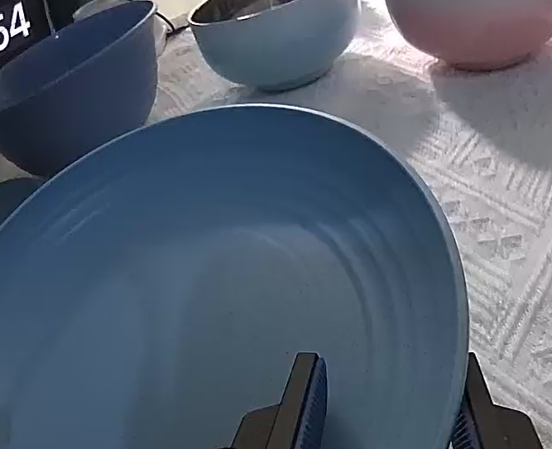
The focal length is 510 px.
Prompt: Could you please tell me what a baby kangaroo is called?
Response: A joey

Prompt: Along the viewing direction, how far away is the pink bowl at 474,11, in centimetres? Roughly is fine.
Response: Roughly 23 cm.

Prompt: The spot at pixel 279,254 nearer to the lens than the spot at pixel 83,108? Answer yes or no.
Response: yes

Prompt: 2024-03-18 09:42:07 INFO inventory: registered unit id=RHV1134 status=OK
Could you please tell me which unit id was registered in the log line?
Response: RHV1134

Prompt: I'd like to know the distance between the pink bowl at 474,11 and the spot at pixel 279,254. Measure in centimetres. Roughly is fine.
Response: I'd say 17 cm.

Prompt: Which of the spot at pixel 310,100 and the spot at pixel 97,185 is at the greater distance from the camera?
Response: The spot at pixel 310,100 lies farther out.

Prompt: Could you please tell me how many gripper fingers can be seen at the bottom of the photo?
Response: Two gripper fingers can be seen at the bottom of the photo.

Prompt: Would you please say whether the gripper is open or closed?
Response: The gripper is open, with a gap between its fingers.

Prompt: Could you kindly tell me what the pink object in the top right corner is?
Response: It looks like a pink bowl, only partly in view.

